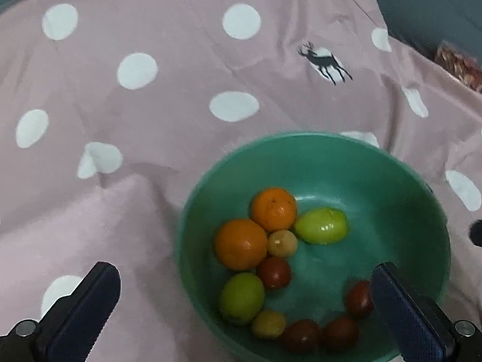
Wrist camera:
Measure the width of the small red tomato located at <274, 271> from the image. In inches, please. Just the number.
1.0
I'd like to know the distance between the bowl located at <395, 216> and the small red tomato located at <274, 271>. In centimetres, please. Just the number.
12.8
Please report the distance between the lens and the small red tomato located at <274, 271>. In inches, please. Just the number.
9.4
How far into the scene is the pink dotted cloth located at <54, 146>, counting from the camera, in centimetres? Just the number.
37.2
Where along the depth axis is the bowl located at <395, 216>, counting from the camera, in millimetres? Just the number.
259
